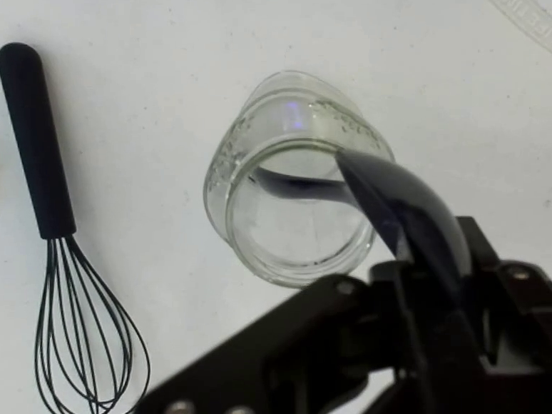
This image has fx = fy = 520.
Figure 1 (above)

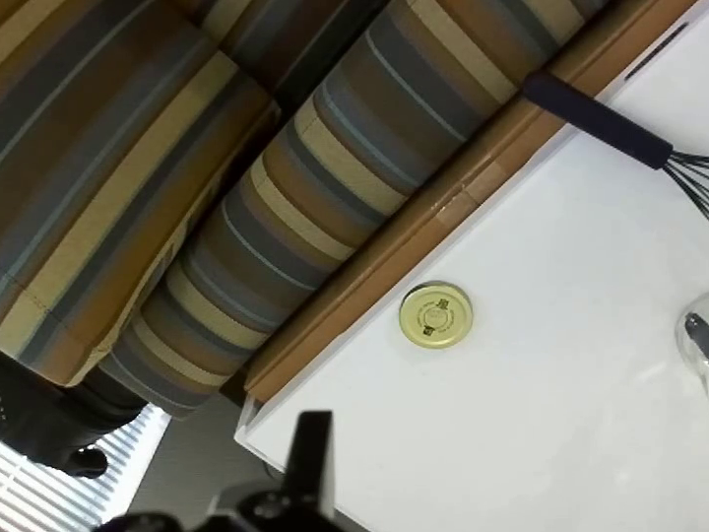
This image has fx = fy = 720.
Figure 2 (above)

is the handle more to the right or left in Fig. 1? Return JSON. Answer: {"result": "left"}
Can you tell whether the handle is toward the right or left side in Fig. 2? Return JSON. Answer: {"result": "right"}
